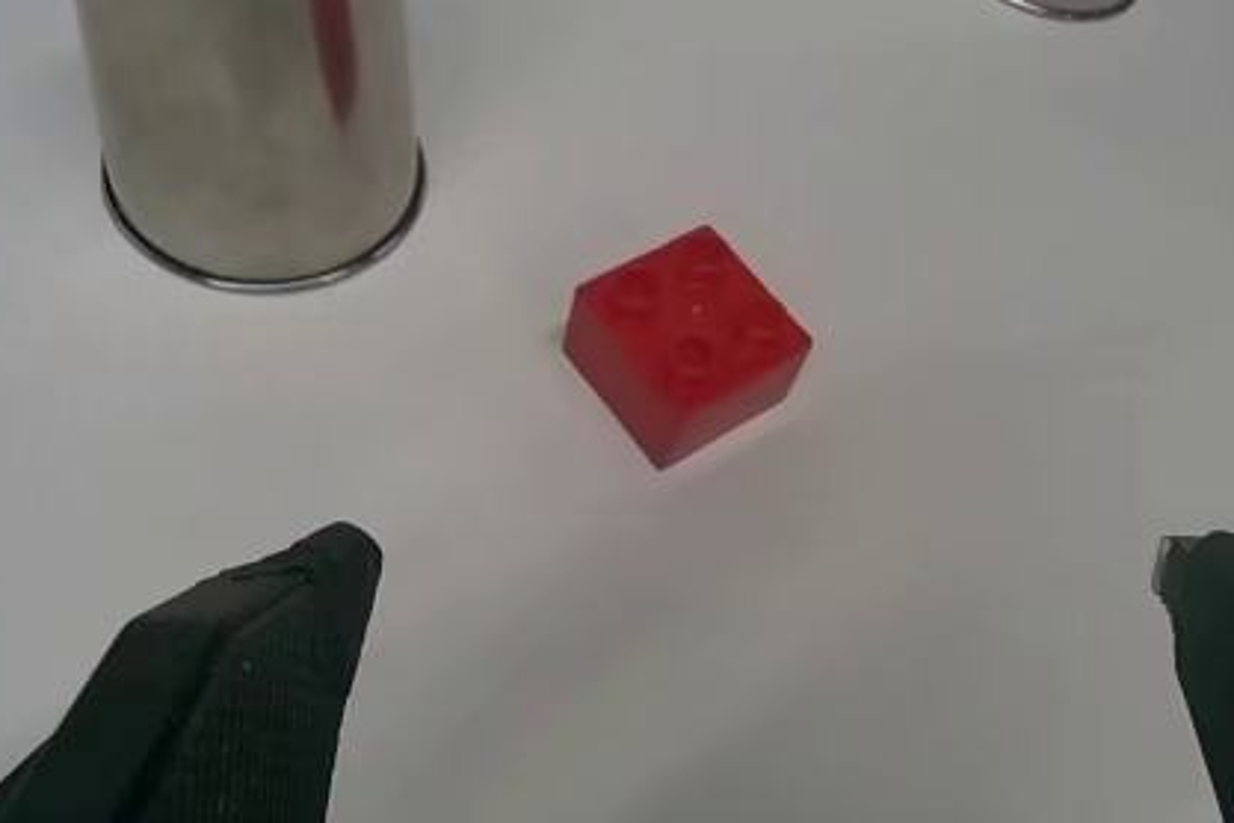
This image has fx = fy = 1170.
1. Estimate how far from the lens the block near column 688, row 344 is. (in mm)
roughly 209 mm
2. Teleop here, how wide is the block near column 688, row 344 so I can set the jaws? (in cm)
roughly 4 cm
